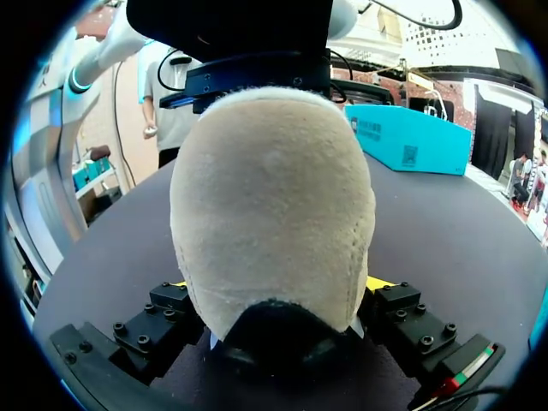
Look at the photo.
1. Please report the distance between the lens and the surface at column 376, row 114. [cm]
36 centimetres.
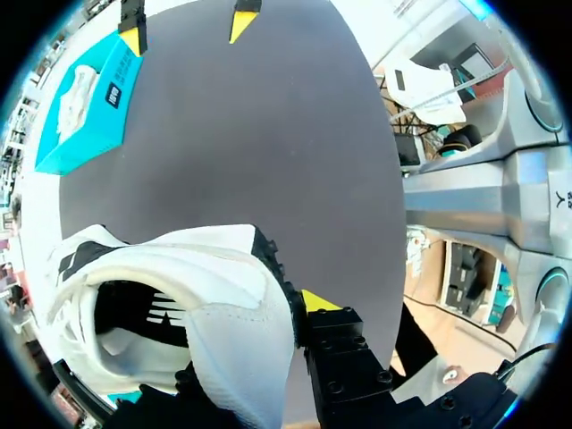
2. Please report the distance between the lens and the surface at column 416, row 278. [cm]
133 centimetres.
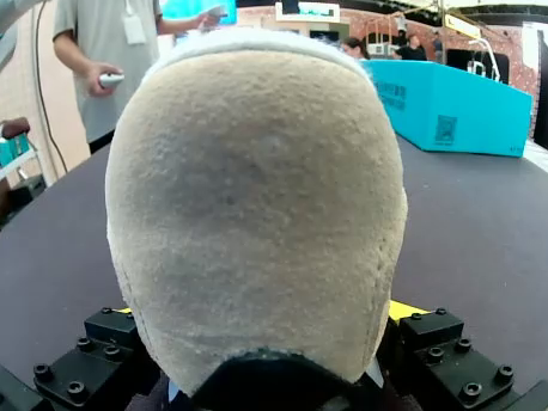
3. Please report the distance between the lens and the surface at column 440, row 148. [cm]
33 centimetres.
